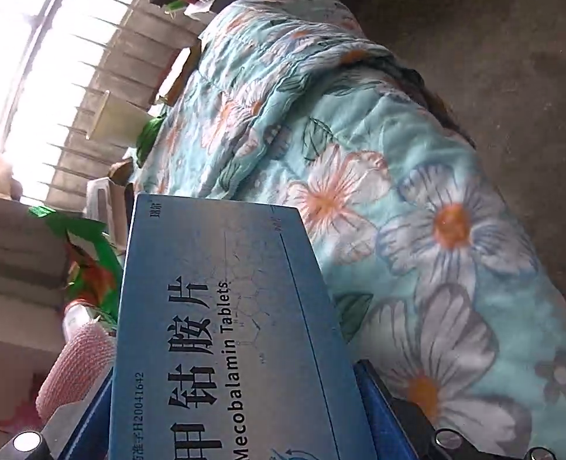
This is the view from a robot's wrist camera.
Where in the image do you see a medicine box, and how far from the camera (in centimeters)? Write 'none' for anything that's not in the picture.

(233, 389), 8.7 centimeters

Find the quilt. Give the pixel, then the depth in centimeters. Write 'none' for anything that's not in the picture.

(415, 219), 14.2 centimeters

